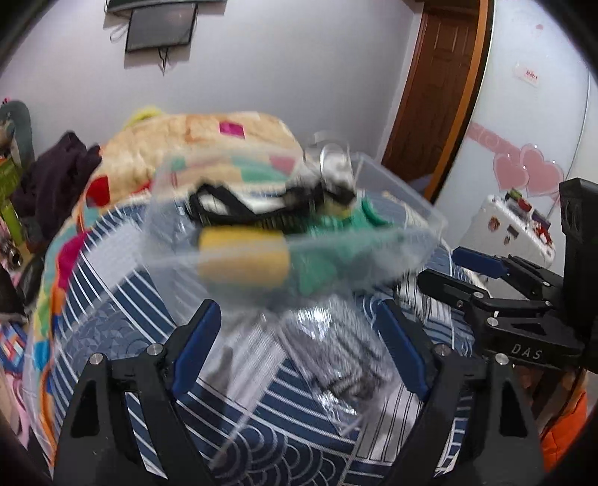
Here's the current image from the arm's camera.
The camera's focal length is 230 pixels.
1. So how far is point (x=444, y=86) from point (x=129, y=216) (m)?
2.206m
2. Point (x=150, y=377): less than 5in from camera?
yes
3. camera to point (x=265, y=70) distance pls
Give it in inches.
46.7in
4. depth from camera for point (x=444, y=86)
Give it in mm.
1319mm
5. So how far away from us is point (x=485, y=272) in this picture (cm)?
15.3cm
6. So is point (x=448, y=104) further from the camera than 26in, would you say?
yes
